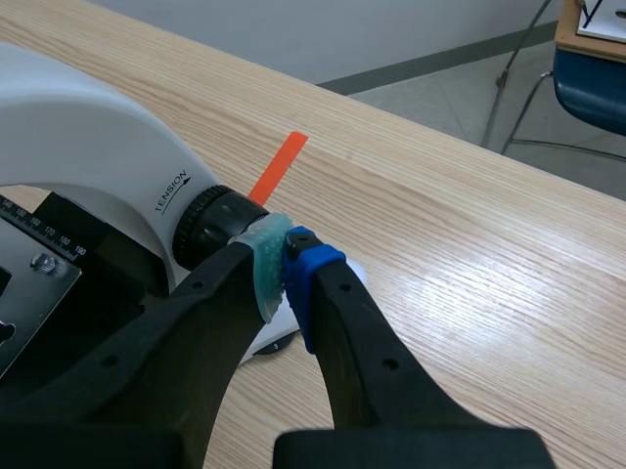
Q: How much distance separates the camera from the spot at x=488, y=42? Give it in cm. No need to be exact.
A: The depth of the spot at x=488, y=42 is 133 cm.
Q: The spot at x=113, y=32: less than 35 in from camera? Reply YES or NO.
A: YES
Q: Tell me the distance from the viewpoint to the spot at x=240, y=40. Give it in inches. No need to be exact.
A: The z-distance from the camera to the spot at x=240, y=40 is 41 in.
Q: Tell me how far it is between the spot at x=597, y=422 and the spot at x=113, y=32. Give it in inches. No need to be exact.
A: Measured in 3D, the distance from the spot at x=597, y=422 to the spot at x=113, y=32 is 26 in.
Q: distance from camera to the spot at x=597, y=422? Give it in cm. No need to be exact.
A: The spot at x=597, y=422 has a depth from the camera of 29 cm.
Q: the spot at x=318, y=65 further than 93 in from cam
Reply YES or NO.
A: NO
